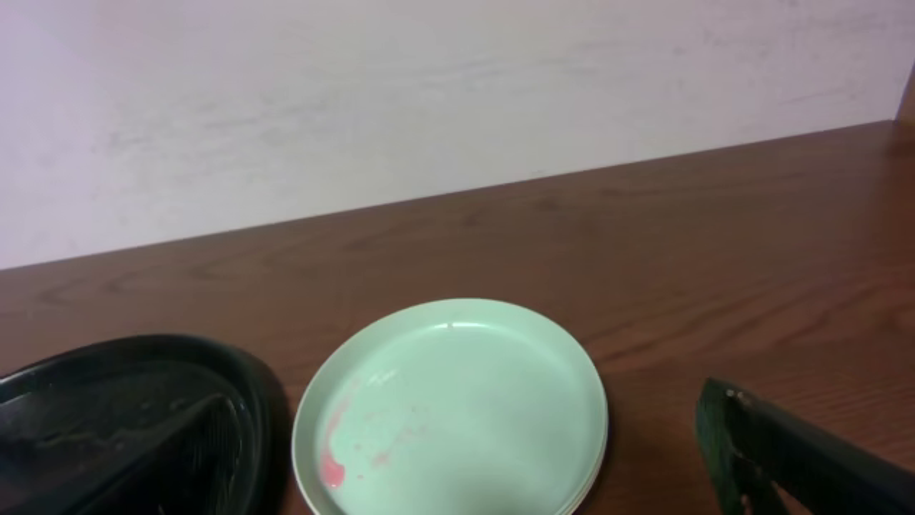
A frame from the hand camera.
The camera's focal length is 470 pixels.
Distance from the end of the fingers to the pale mint-blue round plastic plate near (452, 414), please.
(1) 21.5 centimeters
(2) 14.7 centimeters
Answer: (1) 21.5 centimeters
